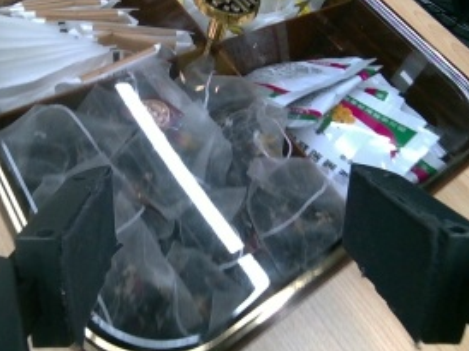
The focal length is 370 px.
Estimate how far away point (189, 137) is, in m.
0.162
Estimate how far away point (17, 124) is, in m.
0.152
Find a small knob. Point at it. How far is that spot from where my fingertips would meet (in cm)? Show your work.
Where the fingertips would meet: at (226, 191), depth ≈ 11.2 cm
Small knob: at (226, 0), depth ≈ 17.3 cm
Forward = object depth - fingertip depth = 17.3 - 11.2 = 6.1 cm
Right of the fingertips ≈ 0.5 cm
Down from the fingertips ≈ -8.4 cm
Distance = sqrt(forward^2 + right^2 + down^2) = sqrt(6.1^2 + 0.5^2 + (-8.4)^2) = 10.4 cm
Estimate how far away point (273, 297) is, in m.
0.132
